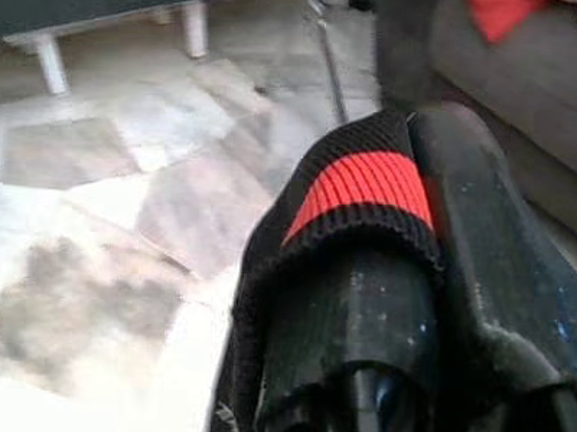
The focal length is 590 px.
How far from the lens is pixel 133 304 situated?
1006 mm

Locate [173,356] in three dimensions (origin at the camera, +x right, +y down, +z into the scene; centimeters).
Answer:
(-17.7, 21.7, 93.9)

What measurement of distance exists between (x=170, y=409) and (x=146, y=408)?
3.6cm

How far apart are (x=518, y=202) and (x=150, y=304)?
0.99 m

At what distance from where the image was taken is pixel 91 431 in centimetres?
85.3

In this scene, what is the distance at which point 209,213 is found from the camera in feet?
3.83

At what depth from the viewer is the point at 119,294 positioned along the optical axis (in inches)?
40.14

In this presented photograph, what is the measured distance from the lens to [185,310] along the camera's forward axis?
1.00 metres

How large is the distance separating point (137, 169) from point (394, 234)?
4.088 feet

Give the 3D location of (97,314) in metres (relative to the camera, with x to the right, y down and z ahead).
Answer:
(-0.313, 0.160, 0.990)

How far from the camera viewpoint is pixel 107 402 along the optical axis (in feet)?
2.90

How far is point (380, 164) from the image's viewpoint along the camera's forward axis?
0.215 feet

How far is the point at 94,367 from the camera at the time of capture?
921mm

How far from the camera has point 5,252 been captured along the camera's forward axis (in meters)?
1.08

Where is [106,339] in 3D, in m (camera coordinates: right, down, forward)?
(-0.288, 0.194, 0.958)
